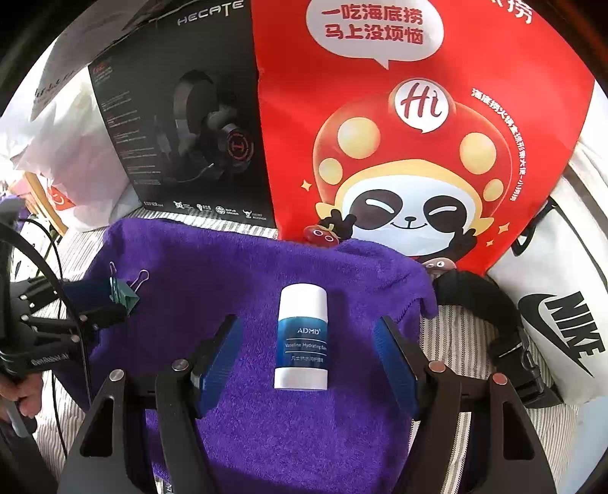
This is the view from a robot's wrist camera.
1. Given the red panda bag at (410, 133) and the black strap at (490, 304), return the one closer to the camera.
the red panda bag
2. Given the striped cloth at (456, 334) and the spot at (162, 262), return the one closer to the camera.
the striped cloth at (456, 334)
3. Given the spot at (416, 244) and the spot at (461, 172), return the one closer to the camera.
the spot at (461, 172)
4. Given the spot at (319, 124) and the black headset box at (182, 133), return the one closer to the camera.
the spot at (319, 124)
5. How far from the camera would you say the spot at (404, 296) is?
16.7 cm
6. What's the camera depth reading for the spot at (197, 103)?
14.1 cm
7. Give the depth of the spot at (281, 172) relative to the camera.
16.9 cm
8. Give me the direct distance from the black strap at (490, 304) to the red panda bag at (410, 133).
17.9 cm
